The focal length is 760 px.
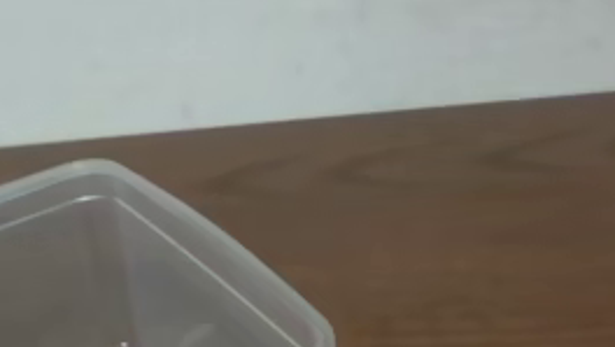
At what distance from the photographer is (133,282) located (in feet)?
1.181

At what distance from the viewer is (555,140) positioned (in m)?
0.560

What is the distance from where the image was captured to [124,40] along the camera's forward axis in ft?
1.938

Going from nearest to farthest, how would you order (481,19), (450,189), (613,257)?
1. (613,257)
2. (450,189)
3. (481,19)

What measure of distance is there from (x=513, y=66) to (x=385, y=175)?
166 millimetres

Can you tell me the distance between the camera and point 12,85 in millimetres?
603

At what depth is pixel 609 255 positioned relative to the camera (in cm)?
42.4

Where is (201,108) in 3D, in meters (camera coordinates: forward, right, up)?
(0.618, -0.083, 0.051)

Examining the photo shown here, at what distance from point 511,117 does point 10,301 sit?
40.4 cm

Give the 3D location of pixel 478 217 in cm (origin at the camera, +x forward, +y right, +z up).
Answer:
(47.1, 10.9, -2.8)

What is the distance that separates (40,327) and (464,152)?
319mm

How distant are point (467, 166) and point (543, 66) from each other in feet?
0.468

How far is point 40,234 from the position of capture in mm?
340

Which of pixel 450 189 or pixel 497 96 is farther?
pixel 497 96

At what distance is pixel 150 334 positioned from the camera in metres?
0.366

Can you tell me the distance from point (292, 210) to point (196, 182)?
0.273ft

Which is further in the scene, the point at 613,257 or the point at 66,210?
the point at 613,257

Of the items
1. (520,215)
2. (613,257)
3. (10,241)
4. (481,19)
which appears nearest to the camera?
(10,241)

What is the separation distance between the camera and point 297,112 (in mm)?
623

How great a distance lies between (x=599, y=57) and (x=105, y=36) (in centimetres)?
39.2

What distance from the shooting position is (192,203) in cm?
52.0

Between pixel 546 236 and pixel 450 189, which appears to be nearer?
pixel 546 236

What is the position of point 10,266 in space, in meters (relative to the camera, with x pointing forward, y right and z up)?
(0.339, -0.128, -0.041)
